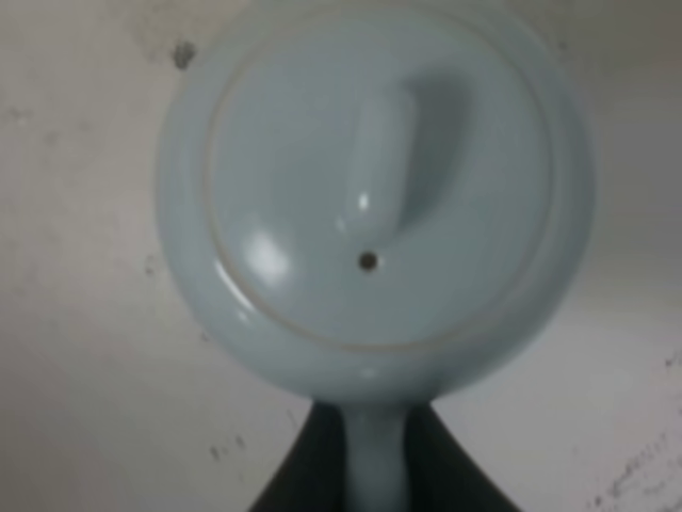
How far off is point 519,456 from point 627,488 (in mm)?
35

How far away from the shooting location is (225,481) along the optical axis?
234 millimetres

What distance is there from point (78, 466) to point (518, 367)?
0.163 metres

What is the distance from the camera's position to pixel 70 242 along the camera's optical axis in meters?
0.225

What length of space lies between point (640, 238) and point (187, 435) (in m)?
0.165

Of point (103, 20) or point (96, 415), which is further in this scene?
point (96, 415)

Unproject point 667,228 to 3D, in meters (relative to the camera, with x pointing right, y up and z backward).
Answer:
(0.096, 0.009, -0.195)

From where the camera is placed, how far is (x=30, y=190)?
22.3 centimetres

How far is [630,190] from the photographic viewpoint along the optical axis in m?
0.194

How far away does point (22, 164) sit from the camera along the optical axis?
22.2 centimetres

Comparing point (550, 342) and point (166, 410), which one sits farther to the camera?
point (166, 410)

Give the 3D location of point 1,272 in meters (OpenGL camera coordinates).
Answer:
(-0.121, -0.005, -0.231)

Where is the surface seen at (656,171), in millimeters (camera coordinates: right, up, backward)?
(92, 25, -192)

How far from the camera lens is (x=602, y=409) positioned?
208mm

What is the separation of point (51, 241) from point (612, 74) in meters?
0.188

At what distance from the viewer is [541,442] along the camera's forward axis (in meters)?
0.213

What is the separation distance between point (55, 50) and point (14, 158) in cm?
3.9

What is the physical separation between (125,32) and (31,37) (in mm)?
33

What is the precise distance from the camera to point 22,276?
23.0cm

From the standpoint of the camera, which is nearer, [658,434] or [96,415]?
[658,434]

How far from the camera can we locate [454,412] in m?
0.216
